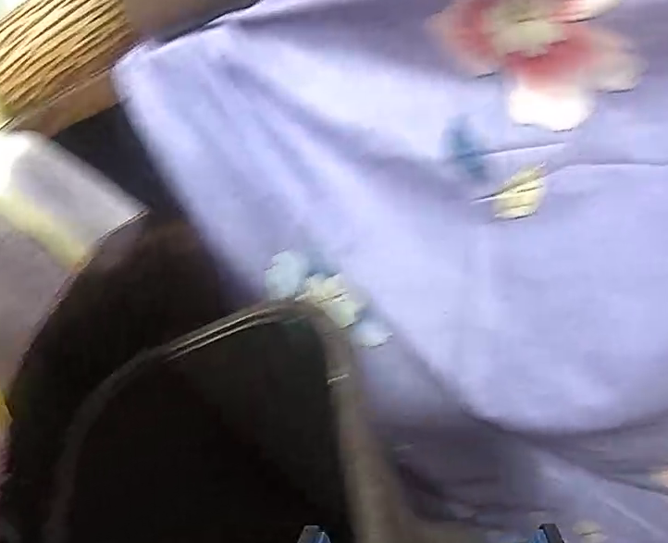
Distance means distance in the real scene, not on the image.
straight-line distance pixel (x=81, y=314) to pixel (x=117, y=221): 81 mm
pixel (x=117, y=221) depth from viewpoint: 399 mm
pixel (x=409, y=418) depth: 535 mm
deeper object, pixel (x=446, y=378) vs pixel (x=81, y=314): Pixel (x=446, y=378)
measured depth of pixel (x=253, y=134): 526 mm
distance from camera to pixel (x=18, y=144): 399 mm
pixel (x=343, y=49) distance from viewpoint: 447 mm
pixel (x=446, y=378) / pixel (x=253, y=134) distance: 286 mm
